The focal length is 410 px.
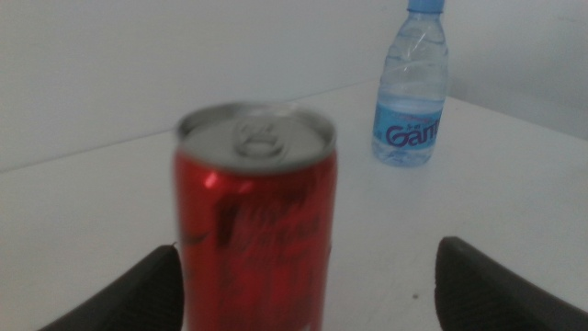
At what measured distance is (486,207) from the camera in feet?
1.218

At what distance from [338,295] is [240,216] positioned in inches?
4.11

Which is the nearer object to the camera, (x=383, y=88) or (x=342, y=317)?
(x=342, y=317)

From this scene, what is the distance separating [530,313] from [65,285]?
290mm

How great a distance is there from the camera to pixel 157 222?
342mm

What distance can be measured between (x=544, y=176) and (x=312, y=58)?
1.076 ft

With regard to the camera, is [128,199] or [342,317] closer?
[342,317]

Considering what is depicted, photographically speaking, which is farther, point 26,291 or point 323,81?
point 323,81

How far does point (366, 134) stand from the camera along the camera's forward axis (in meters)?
0.499

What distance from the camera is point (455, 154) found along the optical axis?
1.505ft

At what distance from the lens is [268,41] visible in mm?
533

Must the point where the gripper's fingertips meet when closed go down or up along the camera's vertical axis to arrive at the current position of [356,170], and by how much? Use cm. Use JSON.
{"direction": "up", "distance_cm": 2.6}

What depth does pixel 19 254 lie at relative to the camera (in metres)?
0.305

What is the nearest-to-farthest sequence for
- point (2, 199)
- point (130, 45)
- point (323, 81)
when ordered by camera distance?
point (2, 199) → point (130, 45) → point (323, 81)

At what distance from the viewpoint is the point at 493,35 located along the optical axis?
2.309ft

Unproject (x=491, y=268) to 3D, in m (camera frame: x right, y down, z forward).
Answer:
(0.044, 0.023, 0.095)

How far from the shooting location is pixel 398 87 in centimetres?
39.4

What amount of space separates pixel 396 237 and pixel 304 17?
342 mm

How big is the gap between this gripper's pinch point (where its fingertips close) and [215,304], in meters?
0.121

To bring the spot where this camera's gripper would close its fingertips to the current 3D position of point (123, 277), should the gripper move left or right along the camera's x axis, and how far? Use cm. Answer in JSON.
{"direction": "left", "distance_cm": 4.4}

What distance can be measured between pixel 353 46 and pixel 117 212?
0.426 metres

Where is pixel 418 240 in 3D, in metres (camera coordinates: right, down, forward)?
(0.095, 0.058, 0.330)

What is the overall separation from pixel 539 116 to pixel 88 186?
662 mm

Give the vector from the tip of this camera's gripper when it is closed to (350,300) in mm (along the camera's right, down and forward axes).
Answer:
(31, 59, 156)

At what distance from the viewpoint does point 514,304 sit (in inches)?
3.17

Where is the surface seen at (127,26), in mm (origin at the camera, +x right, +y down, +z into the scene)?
(-172, -143, 421)

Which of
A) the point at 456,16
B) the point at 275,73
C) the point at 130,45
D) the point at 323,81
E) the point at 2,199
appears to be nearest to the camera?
the point at 2,199
